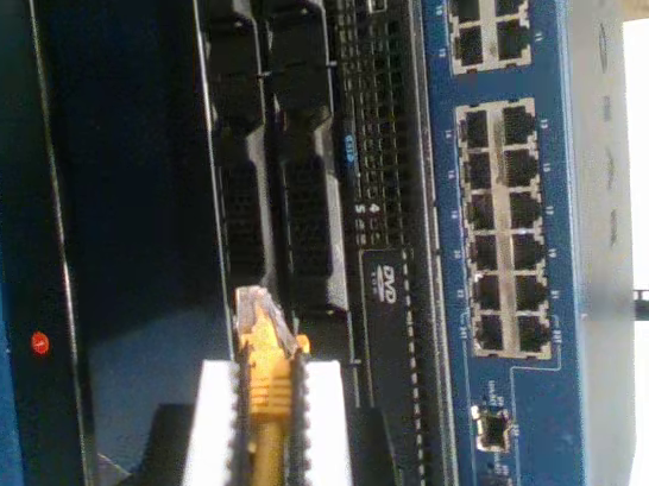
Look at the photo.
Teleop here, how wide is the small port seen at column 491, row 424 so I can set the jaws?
Approx. 1.2 cm
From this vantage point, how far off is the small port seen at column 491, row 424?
Approx. 25.5 cm
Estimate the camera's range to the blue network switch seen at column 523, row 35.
Approx. 23.4 cm
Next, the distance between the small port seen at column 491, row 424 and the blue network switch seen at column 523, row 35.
Approx. 13.3 cm
